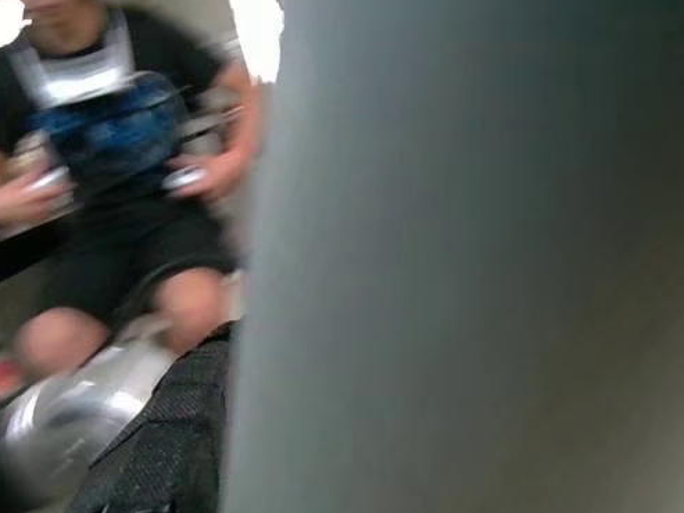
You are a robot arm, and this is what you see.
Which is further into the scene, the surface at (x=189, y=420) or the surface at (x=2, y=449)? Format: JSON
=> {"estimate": "surface at (x=2, y=449)"}
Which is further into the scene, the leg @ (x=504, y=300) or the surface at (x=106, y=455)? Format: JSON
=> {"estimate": "surface at (x=106, y=455)"}
